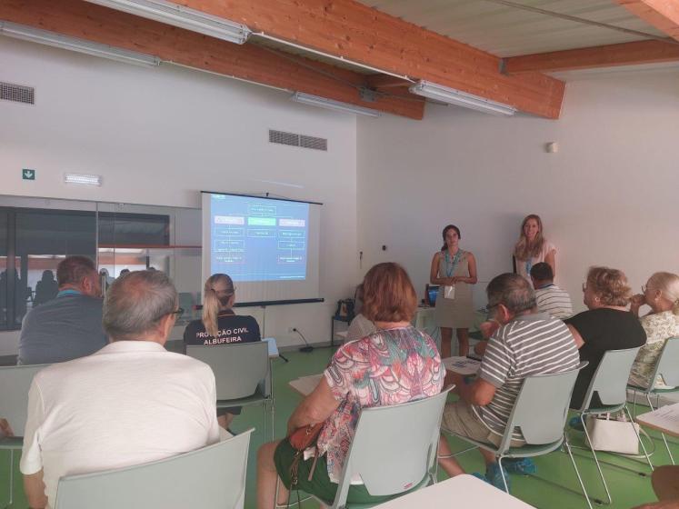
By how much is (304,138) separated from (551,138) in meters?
3.12

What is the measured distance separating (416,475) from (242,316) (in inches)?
64.0

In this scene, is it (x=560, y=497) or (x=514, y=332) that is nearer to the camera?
(x=514, y=332)

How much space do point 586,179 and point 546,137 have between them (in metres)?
0.63

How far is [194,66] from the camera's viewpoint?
4.86 metres

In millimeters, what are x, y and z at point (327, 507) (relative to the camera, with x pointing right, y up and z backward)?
(-43, -920, -1849)

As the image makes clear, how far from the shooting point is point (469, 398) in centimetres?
238

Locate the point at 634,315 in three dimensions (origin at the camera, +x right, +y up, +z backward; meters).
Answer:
(1.71, -0.36, -2.96)

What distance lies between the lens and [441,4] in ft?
12.1

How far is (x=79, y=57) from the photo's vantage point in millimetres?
5238

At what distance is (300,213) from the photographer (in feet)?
21.5

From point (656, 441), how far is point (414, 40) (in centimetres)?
356

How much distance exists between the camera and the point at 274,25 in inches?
134

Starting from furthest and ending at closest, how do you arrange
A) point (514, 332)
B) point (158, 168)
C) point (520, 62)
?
point (158, 168) → point (520, 62) → point (514, 332)

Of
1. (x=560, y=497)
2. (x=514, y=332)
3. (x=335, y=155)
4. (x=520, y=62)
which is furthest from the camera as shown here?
(x=335, y=155)

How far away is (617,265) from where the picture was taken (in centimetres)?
475

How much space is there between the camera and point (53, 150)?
5094 mm

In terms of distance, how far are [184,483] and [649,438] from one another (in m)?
3.58

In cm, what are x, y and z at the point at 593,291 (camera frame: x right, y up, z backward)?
(150, -22, -300)

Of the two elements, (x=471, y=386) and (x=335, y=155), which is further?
(x=335, y=155)

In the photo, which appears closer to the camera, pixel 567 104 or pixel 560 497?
pixel 560 497

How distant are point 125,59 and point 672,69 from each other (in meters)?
4.71

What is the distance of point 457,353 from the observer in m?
5.89
